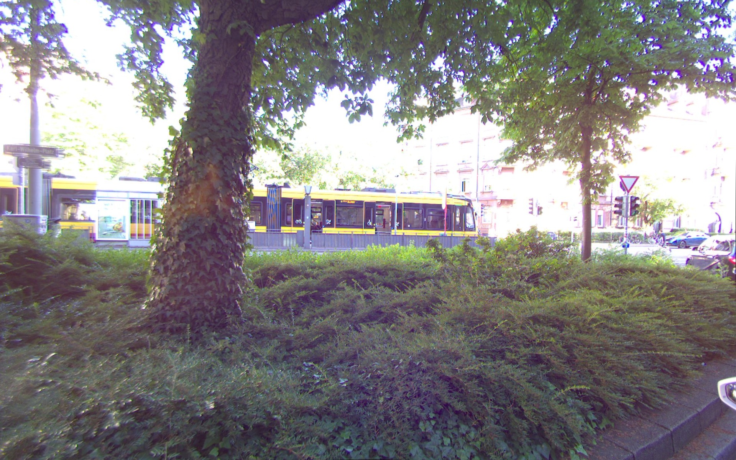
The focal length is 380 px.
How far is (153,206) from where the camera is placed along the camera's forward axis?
10.7ft

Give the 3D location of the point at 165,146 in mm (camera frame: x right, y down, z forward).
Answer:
(-1900, -771, 3500)

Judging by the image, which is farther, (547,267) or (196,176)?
(547,267)

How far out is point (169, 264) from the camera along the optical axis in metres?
3.23

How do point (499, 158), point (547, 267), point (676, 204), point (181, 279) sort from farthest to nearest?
point (676, 204)
point (499, 158)
point (547, 267)
point (181, 279)

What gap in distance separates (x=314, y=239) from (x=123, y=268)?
1485 centimetres

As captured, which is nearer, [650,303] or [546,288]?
[650,303]

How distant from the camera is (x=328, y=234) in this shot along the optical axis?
19.8 m

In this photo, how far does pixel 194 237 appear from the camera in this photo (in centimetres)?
331

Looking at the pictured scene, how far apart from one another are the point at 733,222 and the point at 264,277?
2745 inches

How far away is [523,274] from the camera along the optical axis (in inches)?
248

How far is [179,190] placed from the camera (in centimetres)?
331

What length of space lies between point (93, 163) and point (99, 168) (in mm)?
1731

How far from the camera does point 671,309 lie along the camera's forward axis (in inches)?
175

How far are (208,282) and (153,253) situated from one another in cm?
51

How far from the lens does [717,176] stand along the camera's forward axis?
51.3 metres

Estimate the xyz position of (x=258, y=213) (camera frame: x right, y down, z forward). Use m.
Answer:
(-6.24, -1.05, 21.01)

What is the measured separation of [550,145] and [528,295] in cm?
535

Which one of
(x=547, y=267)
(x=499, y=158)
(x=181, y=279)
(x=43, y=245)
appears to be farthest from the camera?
(x=499, y=158)

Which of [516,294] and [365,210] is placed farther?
[365,210]

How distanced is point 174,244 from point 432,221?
21.2 metres

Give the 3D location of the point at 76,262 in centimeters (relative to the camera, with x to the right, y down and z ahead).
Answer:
(-412, 39, 527)

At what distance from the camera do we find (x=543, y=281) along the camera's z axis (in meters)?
5.94
